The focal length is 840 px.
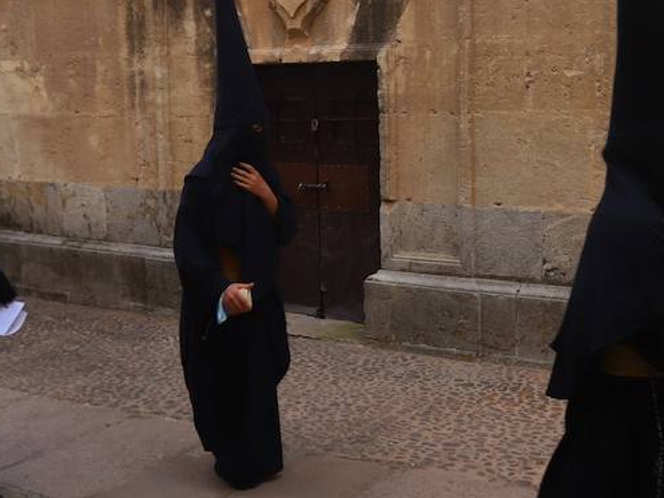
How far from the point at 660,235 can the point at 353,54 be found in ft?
16.0

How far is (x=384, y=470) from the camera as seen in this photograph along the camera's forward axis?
14.5 feet

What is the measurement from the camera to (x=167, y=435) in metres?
5.16

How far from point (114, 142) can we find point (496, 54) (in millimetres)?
3984

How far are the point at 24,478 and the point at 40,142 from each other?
497 centimetres

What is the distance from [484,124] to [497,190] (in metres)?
0.49

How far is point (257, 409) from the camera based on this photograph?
432 centimetres

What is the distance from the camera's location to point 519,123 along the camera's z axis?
5.88 metres

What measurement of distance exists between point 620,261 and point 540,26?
3.97 metres

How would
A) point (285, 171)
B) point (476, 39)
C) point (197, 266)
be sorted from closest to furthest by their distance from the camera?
1. point (197, 266)
2. point (476, 39)
3. point (285, 171)

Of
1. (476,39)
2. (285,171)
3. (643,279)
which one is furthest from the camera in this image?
(285,171)

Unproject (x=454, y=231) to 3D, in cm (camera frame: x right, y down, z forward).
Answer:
(95, -14, 635)

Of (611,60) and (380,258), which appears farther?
(380,258)

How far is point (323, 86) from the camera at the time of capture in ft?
23.3

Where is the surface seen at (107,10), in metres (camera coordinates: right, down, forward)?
(-1.97, -2.21, 8.17)

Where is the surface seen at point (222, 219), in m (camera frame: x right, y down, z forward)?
(-0.47, -0.15, 4.15)

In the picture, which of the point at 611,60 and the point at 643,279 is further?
the point at 611,60

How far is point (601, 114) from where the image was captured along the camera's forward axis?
18.0 ft

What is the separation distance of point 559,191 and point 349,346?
2.11 meters

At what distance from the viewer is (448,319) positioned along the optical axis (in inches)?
249

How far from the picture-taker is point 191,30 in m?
7.61

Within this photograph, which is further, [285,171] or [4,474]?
[285,171]

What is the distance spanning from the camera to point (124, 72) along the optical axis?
8149mm
